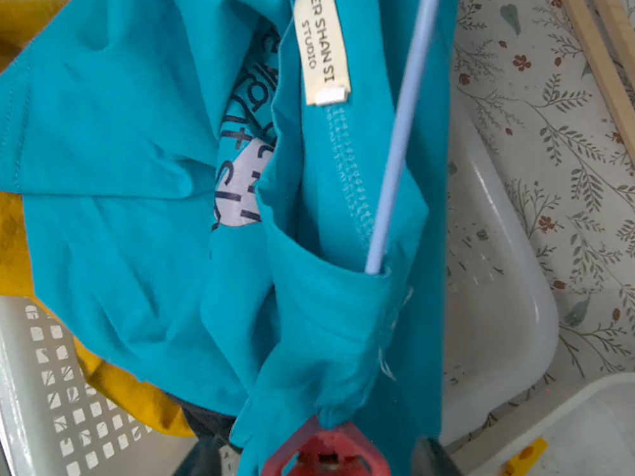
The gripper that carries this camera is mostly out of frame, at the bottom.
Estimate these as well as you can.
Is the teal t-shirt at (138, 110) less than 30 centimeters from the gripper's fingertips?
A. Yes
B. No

A. Yes

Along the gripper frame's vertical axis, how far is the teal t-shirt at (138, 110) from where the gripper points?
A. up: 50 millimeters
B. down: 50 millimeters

A. up: 50 millimeters

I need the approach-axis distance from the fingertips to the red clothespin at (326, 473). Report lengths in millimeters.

7 millimeters

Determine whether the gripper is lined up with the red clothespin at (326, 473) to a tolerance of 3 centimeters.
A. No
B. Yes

B. Yes

